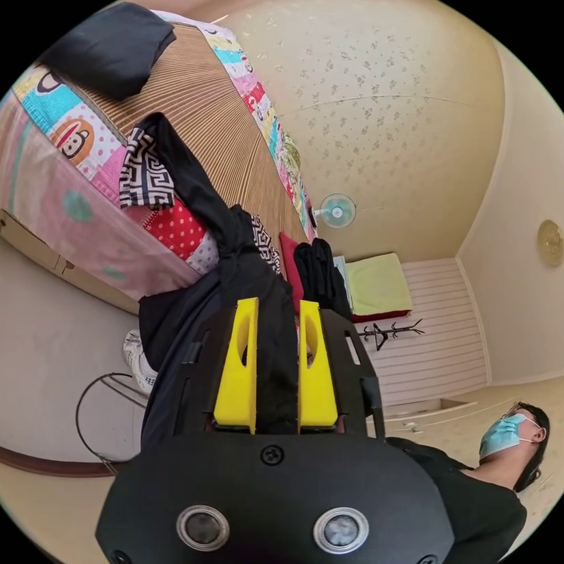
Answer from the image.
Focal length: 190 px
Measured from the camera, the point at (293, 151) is 167.2 cm away.
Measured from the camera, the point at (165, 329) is 48.2 cm away.
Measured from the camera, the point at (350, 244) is 308.3 cm away.
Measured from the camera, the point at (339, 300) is 100.9 cm away.
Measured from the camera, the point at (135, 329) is 78.8 cm away.
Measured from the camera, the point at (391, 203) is 231.9 cm away.
